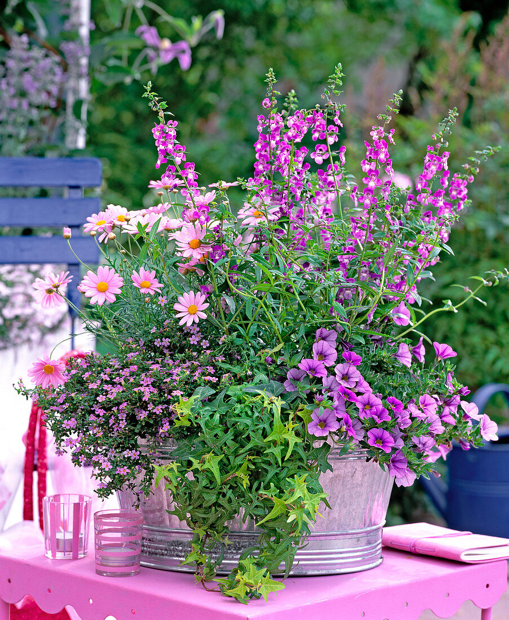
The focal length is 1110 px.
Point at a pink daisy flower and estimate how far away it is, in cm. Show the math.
Position in the image: (101, 285)
Edge pixels: (80, 290), (123, 279)
Apparent size = √((123 − 80)² + (290 − 279)²) = 44 px
Actual size ≈ 5.8 cm
Distance = focal length × actual size / apparent size = 1110 × 5.8 / 44 = 146.3 cm
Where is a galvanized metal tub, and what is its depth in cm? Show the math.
Position in the image: (326, 537)
Edge pixels: (144, 537), (385, 512)
Apparent size = √((385 − 144)² + (537 − 512)²) = 242 px
Actual size ≈ 32.4 cm
Distance = focal length × actual size / apparent size = 1110 × 32.4 / 242 = 148.6 cm
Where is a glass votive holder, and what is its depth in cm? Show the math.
Position in the image: (66, 525)
Edge pixels: (63, 559), (68, 493)
Apparent size = √((68 − 63)² + (559 − 493)²) = 66 px
Actual size ≈ 9.3 cm
Distance = focal length × actual size / apparent size = 1110 × 9.3 / 66 = 156.4 cm
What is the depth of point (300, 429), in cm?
139.8
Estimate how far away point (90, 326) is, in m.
1.576
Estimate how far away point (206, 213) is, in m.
1.482
